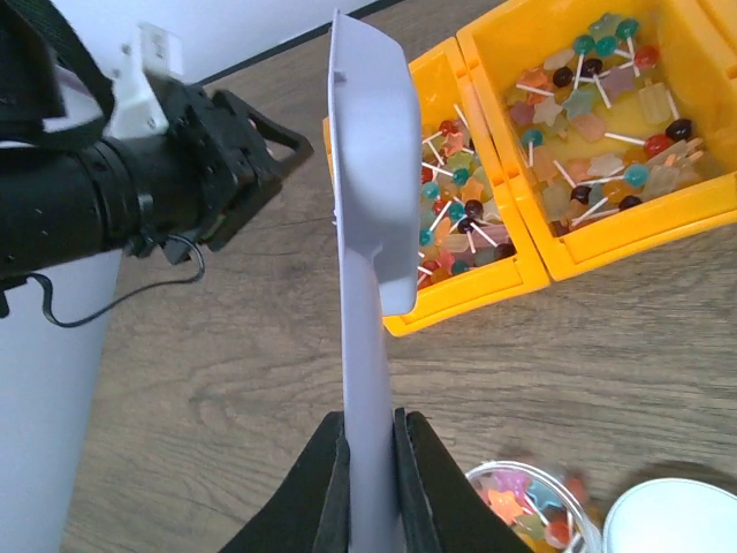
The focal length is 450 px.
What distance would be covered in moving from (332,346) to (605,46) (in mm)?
317

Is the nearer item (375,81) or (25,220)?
(375,81)

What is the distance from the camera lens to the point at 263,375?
0.442m

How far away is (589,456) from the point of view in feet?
0.918

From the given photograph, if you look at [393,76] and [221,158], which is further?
[221,158]

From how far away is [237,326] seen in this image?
18.81 inches

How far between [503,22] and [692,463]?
301mm

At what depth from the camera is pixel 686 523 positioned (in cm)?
24.5

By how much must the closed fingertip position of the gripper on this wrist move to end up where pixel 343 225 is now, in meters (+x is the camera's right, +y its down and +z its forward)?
(-0.008, -0.048, 0.025)

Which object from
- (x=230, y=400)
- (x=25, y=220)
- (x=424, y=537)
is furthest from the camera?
(x=230, y=400)

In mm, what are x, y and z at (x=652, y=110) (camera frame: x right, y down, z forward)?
(196, -114, 304)

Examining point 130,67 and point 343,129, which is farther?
point 130,67

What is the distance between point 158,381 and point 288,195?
0.887ft

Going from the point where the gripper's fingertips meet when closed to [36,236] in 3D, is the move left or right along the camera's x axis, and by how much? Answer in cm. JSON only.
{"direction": "left", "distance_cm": 14.1}

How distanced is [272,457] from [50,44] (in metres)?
0.351

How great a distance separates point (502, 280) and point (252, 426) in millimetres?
283

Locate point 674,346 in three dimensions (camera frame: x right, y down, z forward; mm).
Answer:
(187, 42, 270)

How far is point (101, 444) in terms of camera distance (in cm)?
55.9

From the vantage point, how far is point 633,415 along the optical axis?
27.2cm

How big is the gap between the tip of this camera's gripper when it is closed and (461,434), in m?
0.253

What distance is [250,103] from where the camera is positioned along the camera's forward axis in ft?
1.843

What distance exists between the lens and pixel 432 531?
0.053m

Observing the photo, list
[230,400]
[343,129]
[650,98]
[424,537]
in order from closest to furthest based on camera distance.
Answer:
[424,537], [343,129], [650,98], [230,400]

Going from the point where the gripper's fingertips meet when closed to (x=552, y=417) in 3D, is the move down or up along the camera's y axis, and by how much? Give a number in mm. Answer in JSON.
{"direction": "down", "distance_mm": 59}

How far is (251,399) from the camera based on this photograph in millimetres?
442

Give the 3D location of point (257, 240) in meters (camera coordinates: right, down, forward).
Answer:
(-0.119, -0.040, 0.493)

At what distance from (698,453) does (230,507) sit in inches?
14.99
